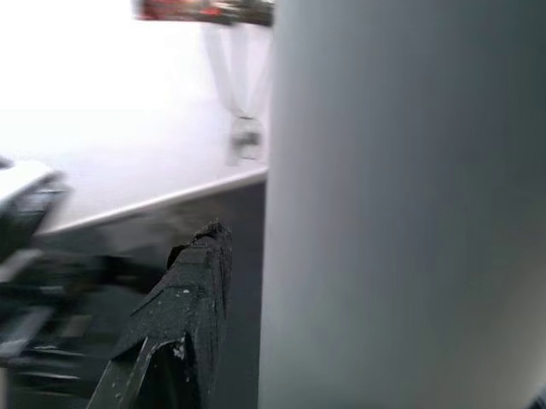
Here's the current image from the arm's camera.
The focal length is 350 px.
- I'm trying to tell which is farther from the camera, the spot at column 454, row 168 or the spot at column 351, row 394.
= spot at column 351, row 394
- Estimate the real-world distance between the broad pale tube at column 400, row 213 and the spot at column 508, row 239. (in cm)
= 1.6
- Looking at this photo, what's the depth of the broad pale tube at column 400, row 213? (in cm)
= 4.9
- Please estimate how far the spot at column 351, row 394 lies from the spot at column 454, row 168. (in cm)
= 4.8
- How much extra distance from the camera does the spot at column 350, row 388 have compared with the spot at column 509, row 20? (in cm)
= 2.5
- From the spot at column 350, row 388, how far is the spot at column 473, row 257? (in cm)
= 3.5
